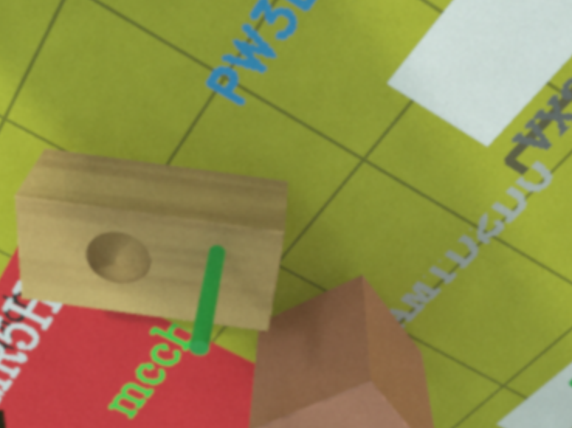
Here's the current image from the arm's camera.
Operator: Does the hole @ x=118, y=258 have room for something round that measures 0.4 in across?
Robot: yes
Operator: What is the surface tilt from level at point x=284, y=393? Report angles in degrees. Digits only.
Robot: 90
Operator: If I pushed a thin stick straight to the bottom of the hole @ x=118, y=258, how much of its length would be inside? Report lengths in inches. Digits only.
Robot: 0.3
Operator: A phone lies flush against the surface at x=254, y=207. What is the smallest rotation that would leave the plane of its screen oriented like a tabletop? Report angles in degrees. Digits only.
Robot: 90
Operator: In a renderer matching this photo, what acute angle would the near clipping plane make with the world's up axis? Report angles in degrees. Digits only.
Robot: 55
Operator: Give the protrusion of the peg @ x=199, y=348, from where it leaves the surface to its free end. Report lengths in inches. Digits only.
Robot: 1.2
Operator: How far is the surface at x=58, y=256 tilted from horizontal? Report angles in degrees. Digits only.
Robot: 0
